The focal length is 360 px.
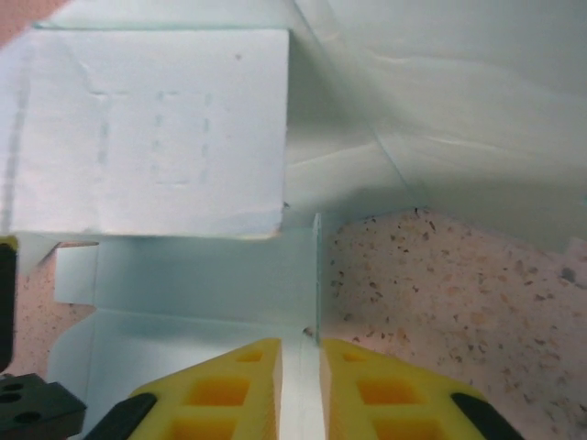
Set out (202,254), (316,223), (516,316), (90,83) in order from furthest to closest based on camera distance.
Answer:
(202,254) > (316,223) > (516,316) > (90,83)

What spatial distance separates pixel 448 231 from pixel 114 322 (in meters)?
0.182

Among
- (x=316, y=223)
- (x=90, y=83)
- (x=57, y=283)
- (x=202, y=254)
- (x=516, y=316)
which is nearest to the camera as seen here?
(x=90, y=83)

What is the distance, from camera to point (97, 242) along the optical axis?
222mm

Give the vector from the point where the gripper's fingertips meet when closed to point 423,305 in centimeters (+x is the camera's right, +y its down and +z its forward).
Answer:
(4.1, -0.8, 2.5)

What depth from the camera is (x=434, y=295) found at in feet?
0.382

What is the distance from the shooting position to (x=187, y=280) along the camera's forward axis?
0.176m

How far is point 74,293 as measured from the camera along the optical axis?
0.226 m

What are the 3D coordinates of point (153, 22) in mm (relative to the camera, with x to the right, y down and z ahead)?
(-24, -34, 60)

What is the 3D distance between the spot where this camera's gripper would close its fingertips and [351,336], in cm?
4.1

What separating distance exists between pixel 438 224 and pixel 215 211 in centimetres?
8.8

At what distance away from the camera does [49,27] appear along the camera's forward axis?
0.204 feet

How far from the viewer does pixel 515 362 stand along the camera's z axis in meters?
0.102

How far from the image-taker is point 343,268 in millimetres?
135

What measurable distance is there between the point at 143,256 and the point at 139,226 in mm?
154

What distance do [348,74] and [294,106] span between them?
1.5cm

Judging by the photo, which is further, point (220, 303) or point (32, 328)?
point (32, 328)

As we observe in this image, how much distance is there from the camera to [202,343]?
0.543 ft

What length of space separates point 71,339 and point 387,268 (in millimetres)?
203

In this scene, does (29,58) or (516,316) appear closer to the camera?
(29,58)

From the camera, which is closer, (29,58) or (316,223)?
(29,58)

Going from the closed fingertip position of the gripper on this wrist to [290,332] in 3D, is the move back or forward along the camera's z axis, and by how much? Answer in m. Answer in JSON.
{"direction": "forward", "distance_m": 0.048}

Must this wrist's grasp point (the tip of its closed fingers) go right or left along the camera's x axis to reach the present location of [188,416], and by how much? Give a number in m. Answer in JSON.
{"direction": "left", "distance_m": 0.019}

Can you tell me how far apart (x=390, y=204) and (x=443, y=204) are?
17 mm

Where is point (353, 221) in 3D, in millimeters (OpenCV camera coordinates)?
(22, -1, 136)

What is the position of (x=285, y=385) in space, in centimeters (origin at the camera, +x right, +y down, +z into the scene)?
(-0.4, 6.2, 13.8)

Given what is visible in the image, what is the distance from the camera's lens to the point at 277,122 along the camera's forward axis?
0.057 m
